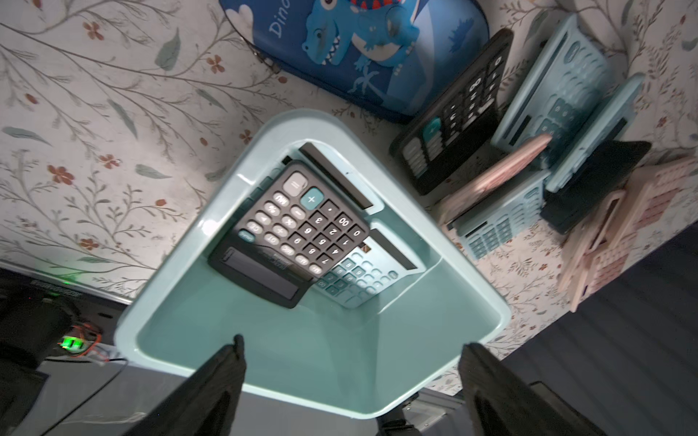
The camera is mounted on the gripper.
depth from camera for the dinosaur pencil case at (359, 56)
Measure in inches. 8.1 inches
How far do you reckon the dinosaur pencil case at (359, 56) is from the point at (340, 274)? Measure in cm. 24.2 centimeters
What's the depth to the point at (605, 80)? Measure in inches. 11.1 inches
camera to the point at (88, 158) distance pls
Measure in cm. 23.5 centimeters
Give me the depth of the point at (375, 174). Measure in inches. 5.5 inches
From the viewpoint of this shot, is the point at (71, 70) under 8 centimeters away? nope
